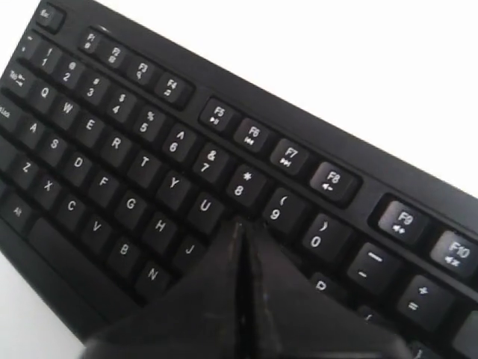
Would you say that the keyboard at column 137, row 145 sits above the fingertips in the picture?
Yes.
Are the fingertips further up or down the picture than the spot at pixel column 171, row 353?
Up.
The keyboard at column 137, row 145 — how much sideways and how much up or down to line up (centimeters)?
Left by 5.0 cm, up by 2.0 cm.
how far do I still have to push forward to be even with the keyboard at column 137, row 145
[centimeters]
Approx. 7.0 cm.
